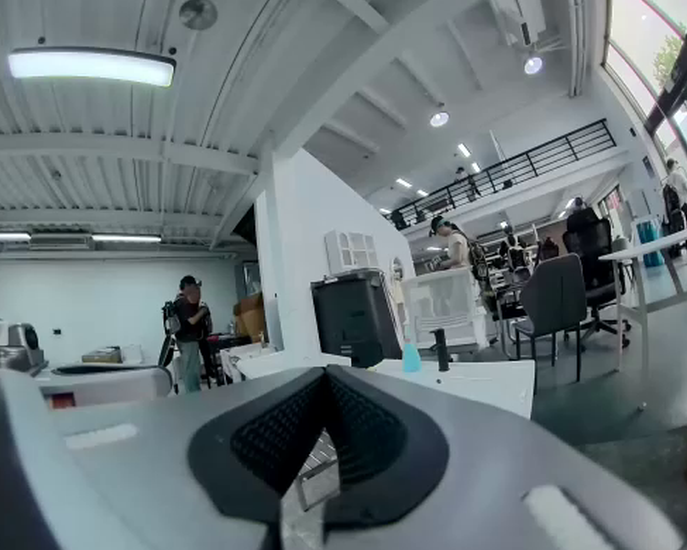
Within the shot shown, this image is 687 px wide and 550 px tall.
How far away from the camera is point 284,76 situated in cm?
122.3

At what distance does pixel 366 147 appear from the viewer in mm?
6004

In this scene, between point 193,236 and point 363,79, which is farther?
point 193,236

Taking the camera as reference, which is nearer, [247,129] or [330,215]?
[247,129]

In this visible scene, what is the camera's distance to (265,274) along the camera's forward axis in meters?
2.322

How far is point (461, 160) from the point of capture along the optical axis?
5.533 meters

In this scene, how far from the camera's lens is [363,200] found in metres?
4.358

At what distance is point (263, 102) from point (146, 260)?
405.5 cm

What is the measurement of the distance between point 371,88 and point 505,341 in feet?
18.824

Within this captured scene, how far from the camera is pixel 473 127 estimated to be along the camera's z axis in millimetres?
4504

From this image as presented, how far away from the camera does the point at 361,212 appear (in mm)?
4155

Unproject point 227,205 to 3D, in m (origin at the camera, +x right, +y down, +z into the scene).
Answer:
(-1.734, -1.049, 2.825)

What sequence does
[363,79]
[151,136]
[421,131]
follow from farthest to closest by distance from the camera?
[421,131]
[151,136]
[363,79]

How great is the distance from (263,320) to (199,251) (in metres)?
2.950

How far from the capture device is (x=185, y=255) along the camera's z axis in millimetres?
3854

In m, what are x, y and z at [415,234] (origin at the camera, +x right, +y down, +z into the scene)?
(2.151, -1.178, 6.155)

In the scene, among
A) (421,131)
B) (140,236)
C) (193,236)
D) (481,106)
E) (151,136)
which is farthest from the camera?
(421,131)

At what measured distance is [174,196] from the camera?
93.75 inches

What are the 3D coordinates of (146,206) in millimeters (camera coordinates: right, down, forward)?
(-2994, -1020, 2366)

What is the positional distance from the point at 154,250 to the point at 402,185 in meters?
7.342

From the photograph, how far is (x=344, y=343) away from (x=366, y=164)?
22.389 ft

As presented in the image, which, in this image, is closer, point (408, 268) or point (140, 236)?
point (140, 236)

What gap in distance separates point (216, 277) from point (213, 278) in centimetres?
7.4
